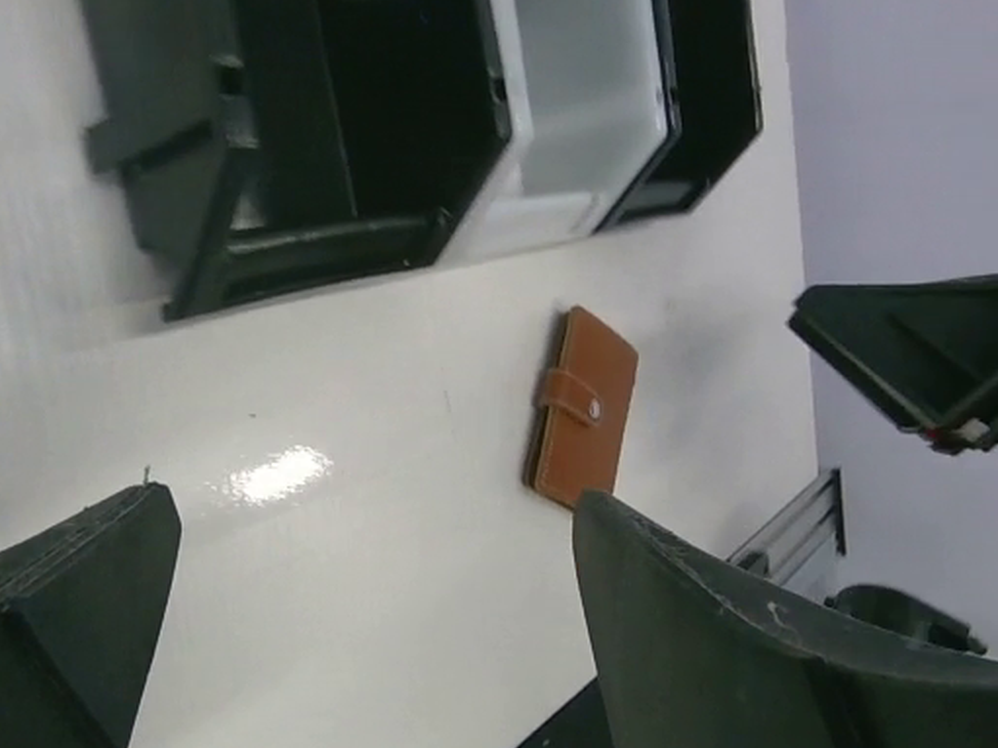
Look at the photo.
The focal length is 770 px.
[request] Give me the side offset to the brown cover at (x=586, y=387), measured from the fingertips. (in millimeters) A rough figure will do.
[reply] 107 mm to the right
